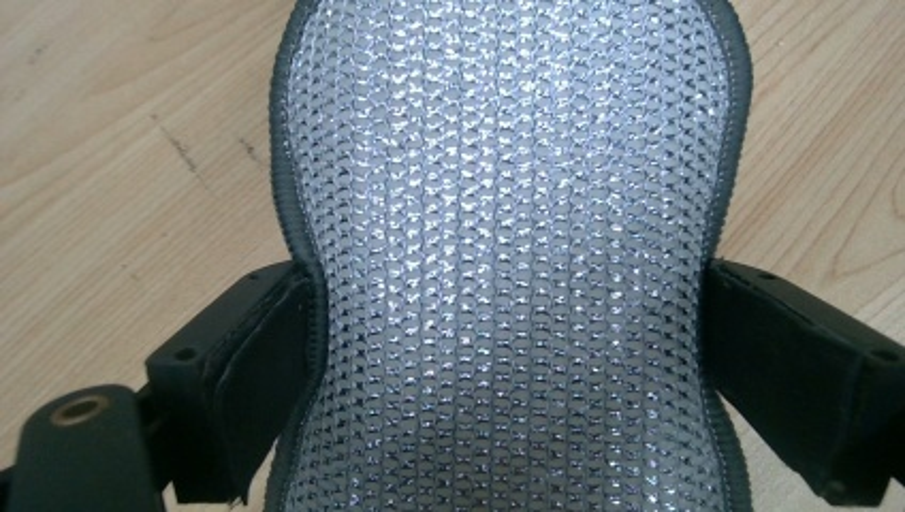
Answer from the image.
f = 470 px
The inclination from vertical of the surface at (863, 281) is 90 degrees.
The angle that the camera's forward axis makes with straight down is 8 degrees.
